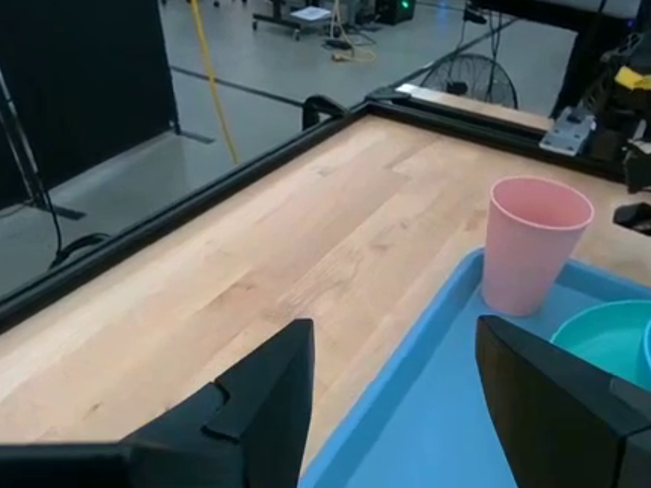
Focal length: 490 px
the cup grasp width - 7.2 cm
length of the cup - 12.5 cm
